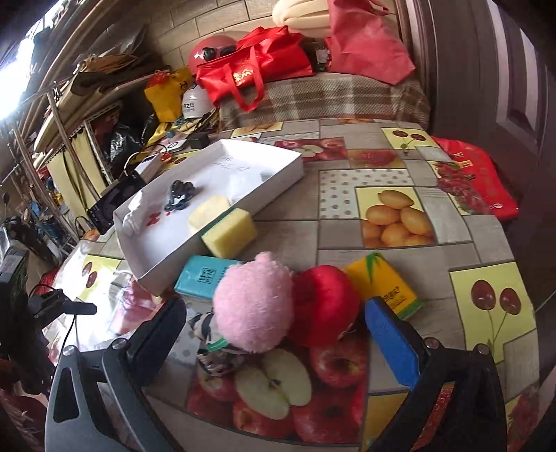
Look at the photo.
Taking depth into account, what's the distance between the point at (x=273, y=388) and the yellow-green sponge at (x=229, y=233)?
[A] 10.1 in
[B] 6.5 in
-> [B]
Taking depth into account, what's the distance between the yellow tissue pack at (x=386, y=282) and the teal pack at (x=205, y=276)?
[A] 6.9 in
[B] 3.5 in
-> [A]
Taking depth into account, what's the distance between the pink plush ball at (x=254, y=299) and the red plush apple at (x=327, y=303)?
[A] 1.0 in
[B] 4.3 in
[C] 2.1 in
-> [C]
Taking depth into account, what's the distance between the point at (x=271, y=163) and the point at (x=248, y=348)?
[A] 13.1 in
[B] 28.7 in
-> [A]
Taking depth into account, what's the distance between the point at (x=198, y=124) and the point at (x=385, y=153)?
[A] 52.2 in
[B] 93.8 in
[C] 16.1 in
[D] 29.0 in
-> [D]
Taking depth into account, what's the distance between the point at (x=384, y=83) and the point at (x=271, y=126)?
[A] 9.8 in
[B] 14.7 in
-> [B]
